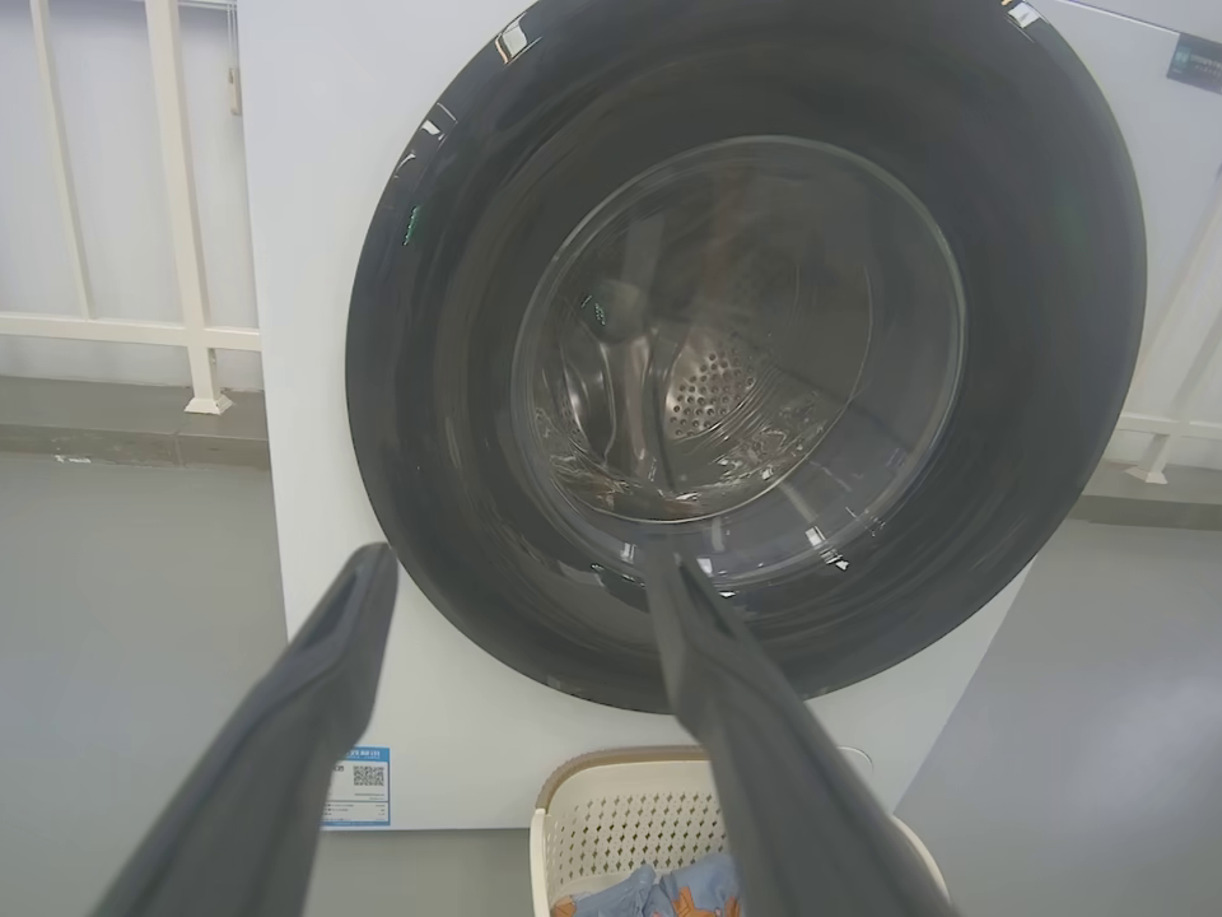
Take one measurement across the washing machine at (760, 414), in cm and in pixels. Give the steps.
True size: about 50.3 cm
Endpoints: (267, 414), (1115, 414)
Size in pixels = 1115 - 267 = 848 px
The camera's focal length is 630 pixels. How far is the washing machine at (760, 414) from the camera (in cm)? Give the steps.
Distance = focal length * true size / size in pixels = 630 * 50.3 / 848 = 37.4 cm
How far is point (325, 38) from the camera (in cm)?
29.2
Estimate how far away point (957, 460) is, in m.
0.402
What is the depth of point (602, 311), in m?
0.387
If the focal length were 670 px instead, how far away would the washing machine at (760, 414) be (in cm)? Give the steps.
Distance = focal length * true size / size in pixels = 670 * 50.3 / 848 = 39.7 cm
